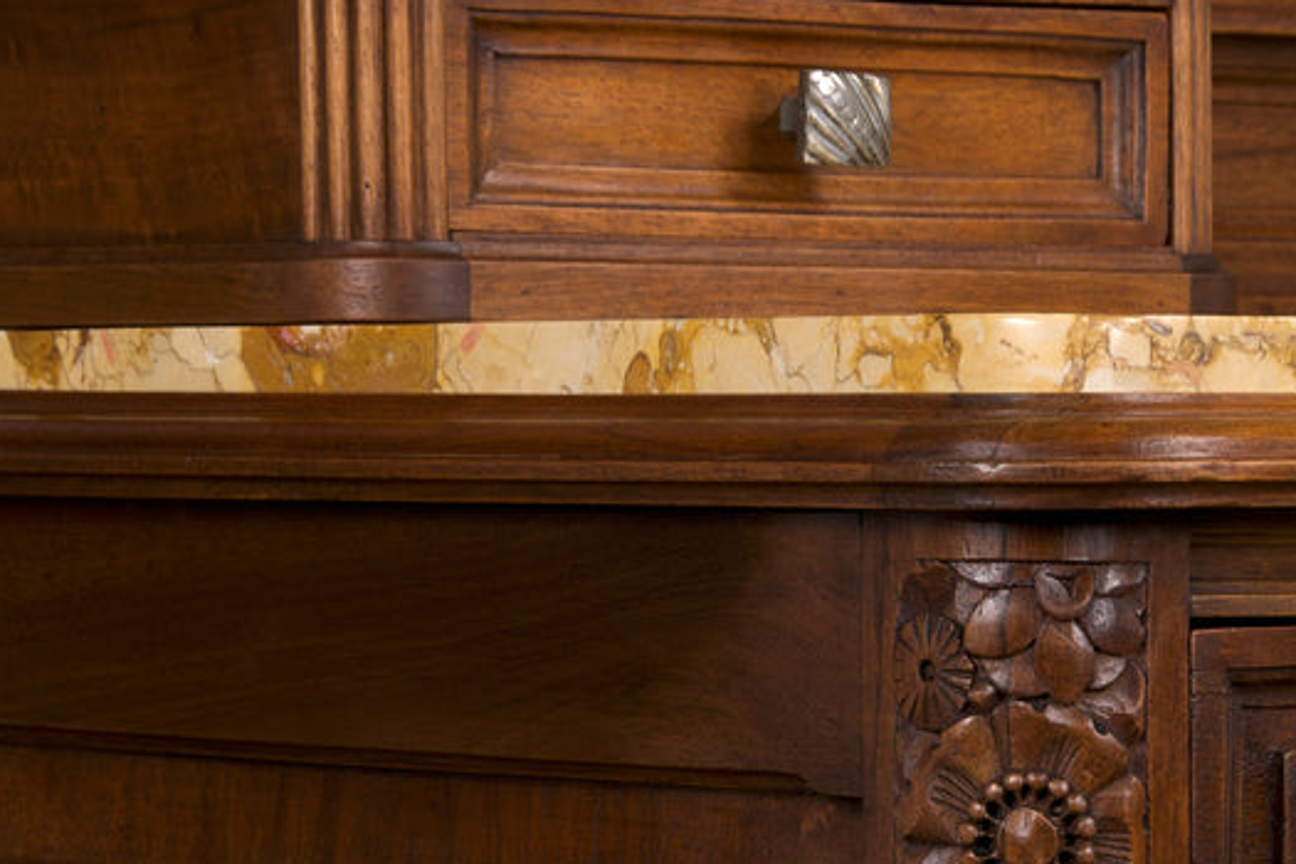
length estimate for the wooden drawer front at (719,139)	0.18m
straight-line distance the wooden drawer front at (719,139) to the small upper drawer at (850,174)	0.04m
